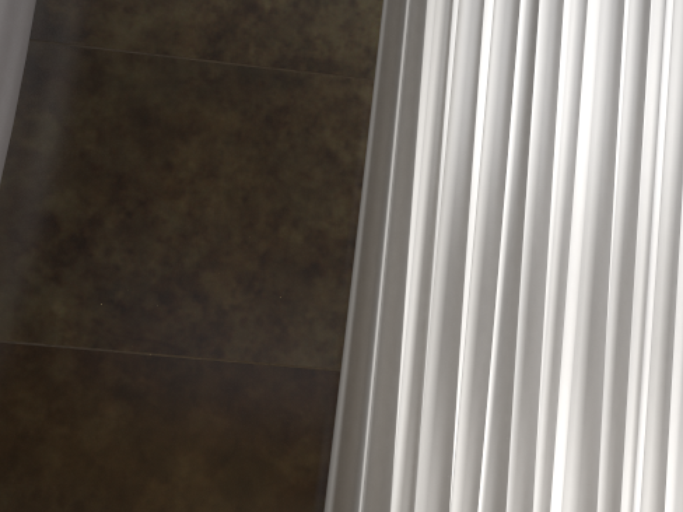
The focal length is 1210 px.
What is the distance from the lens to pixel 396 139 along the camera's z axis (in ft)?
4.78

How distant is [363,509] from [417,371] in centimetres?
17

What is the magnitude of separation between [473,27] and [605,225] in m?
0.29

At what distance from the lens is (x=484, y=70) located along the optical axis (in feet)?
4.94

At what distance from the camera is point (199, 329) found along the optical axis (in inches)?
58.2

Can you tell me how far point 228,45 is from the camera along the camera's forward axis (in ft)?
4.83

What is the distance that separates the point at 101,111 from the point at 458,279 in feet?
1.55

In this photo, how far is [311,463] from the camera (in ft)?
4.93

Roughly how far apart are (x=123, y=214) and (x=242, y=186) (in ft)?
0.48

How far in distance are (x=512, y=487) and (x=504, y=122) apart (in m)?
0.43

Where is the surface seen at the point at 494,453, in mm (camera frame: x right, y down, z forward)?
(180, 228, 1478)

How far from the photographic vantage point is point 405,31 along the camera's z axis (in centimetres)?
149

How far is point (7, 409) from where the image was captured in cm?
145

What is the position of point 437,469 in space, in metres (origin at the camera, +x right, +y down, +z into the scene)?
(0.11, 0.24, 1.46)

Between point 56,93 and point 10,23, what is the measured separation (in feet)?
0.93

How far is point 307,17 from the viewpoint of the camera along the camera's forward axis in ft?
4.86

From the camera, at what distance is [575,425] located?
1.50 metres

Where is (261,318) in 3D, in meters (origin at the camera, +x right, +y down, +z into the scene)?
(-0.10, 0.07, 1.49)
